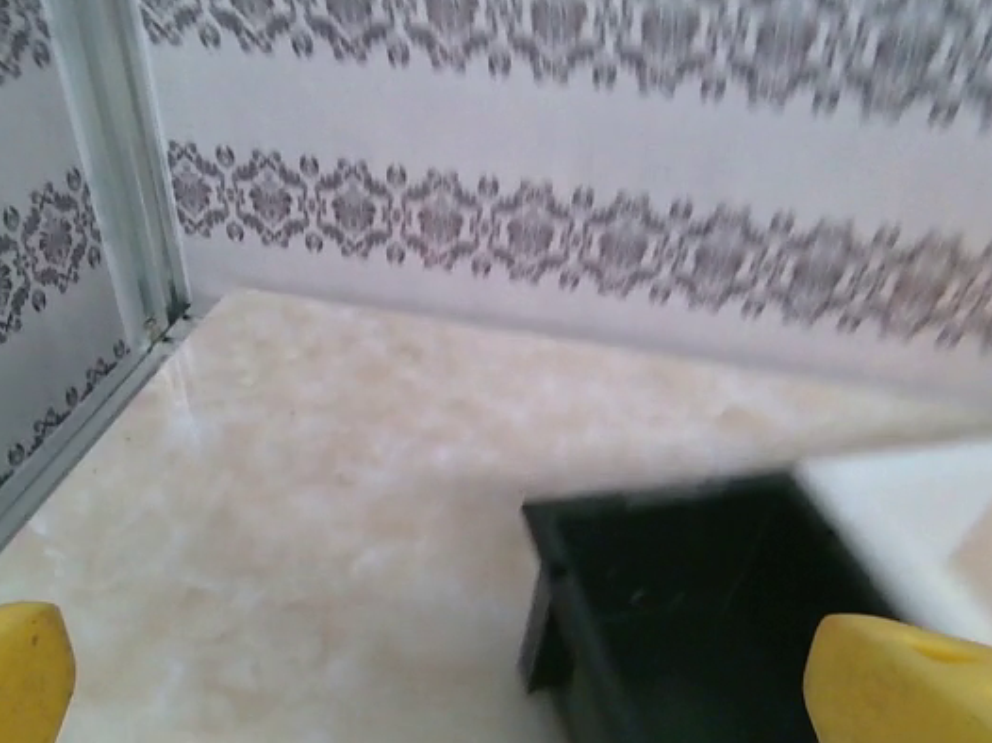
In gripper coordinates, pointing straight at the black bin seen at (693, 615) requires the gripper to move down.
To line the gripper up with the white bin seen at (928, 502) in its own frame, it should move 8.5in to the right and 4.7in down.
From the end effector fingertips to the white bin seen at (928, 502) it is 12.4in.
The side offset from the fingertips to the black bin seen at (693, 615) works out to 4.6in to the right.
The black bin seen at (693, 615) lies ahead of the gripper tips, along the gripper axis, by 7.4in.
